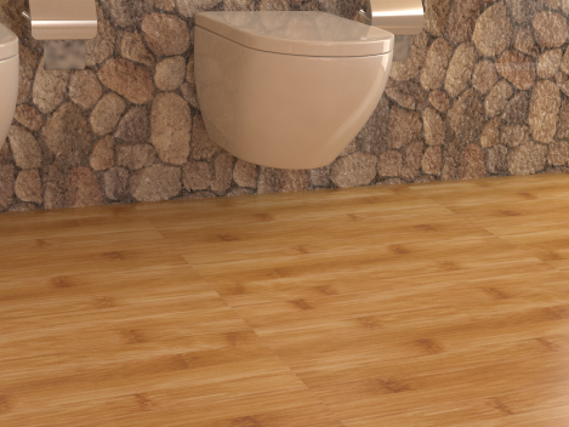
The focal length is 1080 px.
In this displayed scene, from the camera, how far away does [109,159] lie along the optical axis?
2.78m

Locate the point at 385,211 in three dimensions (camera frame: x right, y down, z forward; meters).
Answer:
(0.27, 0.00, 2.93)

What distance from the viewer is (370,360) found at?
203 centimetres

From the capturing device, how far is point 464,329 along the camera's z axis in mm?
2195

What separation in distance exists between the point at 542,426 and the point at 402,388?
251mm

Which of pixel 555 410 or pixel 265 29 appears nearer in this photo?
pixel 555 410

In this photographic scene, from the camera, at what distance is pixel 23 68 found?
2.62 meters

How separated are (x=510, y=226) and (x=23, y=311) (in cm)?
135

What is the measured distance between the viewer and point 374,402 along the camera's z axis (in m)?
1.87

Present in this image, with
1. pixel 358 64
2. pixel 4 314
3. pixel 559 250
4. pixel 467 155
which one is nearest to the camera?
pixel 4 314

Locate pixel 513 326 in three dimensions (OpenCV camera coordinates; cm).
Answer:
(47, 23, 222)

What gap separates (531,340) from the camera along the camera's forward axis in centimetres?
216

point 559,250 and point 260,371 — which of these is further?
point 559,250

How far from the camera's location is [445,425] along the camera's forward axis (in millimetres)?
1802

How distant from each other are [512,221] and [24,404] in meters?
1.57

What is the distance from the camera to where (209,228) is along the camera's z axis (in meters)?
2.71

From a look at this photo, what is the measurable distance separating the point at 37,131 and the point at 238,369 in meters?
1.03

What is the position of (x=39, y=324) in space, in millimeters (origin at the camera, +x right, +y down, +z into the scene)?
(-481, 218, 2090)

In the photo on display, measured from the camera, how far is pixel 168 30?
2.74 meters

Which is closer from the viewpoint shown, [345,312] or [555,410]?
[555,410]

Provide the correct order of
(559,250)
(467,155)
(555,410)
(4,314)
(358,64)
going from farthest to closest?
(467,155)
(559,250)
(358,64)
(4,314)
(555,410)

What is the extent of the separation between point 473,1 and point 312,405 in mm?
1629

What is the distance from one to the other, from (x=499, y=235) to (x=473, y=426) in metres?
1.06
